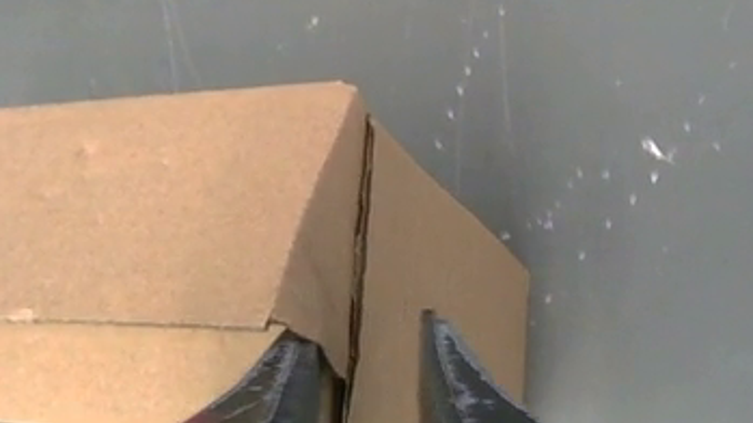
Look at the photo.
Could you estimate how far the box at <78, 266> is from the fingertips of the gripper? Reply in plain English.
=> Distance from the claw tips to the box at <78, 266> is estimated at 5.6 cm.
